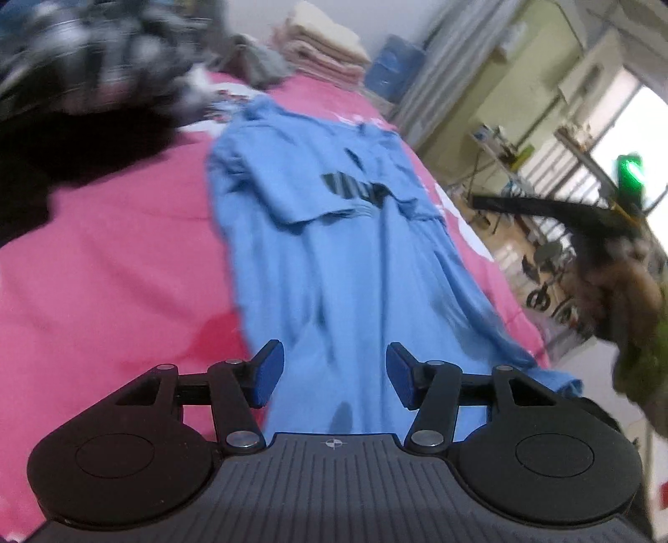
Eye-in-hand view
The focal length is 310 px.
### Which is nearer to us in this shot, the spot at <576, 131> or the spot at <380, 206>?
the spot at <380, 206>

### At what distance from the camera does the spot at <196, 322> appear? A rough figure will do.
about 8 inches

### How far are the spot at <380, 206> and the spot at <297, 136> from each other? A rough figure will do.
about 6 inches

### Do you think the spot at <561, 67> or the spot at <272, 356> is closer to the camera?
the spot at <272, 356>

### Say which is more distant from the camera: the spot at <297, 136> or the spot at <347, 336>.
the spot at <297, 136>

